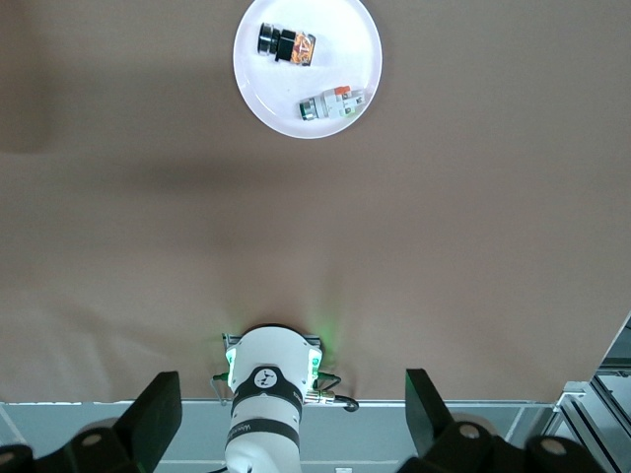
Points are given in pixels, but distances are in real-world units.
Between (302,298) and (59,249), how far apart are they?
0.417 meters

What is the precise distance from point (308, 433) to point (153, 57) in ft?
2.705

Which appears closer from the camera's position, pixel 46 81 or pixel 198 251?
pixel 46 81

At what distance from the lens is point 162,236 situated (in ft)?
2.032

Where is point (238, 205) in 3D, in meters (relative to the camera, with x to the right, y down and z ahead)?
(-0.123, -0.050, 0.591)

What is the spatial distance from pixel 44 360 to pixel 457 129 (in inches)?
34.92

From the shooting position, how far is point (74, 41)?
472 mm

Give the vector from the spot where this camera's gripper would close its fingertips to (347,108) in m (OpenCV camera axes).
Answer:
(0.049, -0.225, 0.322)

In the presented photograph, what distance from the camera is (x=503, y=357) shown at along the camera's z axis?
76.8cm

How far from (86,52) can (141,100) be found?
0.081 metres

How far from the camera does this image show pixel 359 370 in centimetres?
78.7

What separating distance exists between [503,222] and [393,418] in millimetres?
522

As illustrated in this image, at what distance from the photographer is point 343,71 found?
1.595 ft

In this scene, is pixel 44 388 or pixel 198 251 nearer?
pixel 198 251

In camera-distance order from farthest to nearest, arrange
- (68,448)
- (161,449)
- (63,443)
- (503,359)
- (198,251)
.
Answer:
1. (63,443)
2. (503,359)
3. (198,251)
4. (161,449)
5. (68,448)

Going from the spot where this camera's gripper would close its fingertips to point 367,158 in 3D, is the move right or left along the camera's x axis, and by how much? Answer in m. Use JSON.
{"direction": "right", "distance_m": 0.082}

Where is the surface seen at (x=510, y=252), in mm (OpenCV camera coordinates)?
(323, 25, 637)

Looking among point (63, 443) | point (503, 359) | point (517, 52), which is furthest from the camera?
point (63, 443)

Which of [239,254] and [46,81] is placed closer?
[46,81]

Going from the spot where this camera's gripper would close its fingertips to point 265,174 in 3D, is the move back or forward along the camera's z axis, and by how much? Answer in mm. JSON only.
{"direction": "forward", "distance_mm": 401}

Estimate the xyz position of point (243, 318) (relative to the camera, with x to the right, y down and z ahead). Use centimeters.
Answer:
(-14.0, 15.1, 71.3)

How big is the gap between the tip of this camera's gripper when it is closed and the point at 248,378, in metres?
0.526

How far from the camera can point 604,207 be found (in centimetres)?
59.3

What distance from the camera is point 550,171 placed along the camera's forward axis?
0.563 meters

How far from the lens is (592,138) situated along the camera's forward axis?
537 mm

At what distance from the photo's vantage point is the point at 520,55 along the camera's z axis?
0.482 m

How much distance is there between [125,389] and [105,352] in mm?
117
